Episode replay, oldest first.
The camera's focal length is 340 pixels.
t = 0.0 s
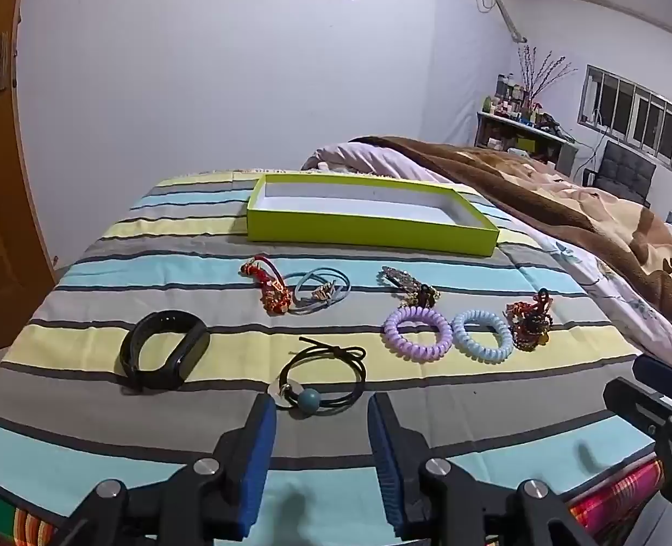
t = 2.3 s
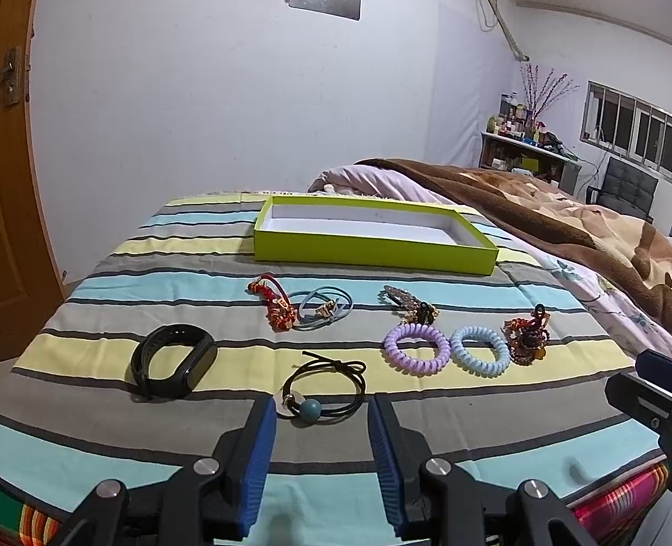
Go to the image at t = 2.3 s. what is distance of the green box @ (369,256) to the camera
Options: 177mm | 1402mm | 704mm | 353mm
353mm
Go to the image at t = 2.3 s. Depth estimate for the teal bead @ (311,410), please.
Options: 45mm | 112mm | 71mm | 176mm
176mm
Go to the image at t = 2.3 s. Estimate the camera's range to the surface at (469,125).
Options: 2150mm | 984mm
2150mm
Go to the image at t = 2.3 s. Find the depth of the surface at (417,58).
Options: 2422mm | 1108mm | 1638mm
1638mm
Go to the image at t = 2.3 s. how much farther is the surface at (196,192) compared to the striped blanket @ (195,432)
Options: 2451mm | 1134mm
1134mm
